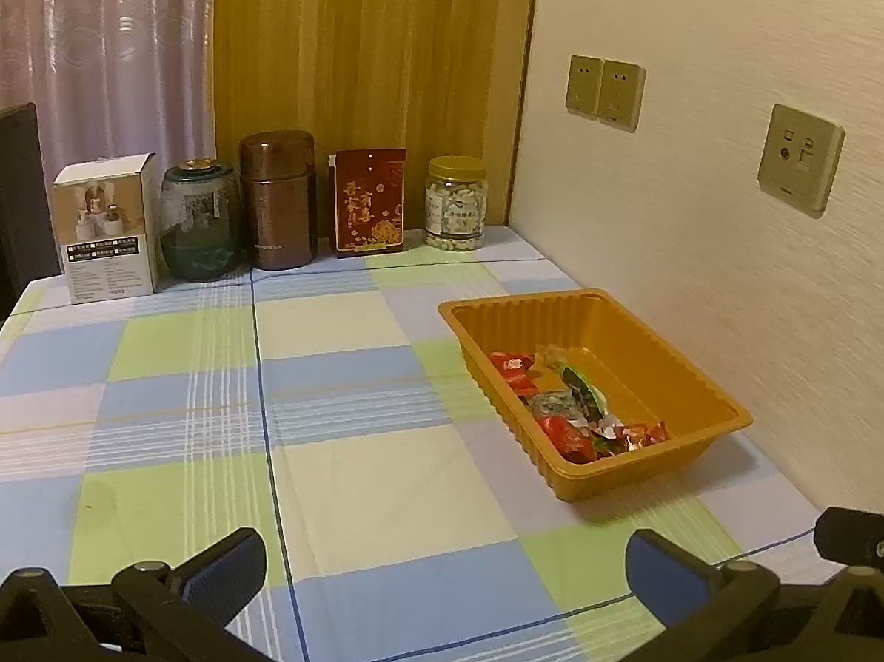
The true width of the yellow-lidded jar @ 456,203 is 95 mm.
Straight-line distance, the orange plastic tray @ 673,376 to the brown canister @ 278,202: 560 mm.
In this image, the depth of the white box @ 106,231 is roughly 614 mm.
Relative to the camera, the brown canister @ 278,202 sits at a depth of 716 mm.
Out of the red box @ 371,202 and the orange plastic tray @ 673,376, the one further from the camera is the red box.
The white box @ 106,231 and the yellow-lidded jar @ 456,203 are 512 mm apart.
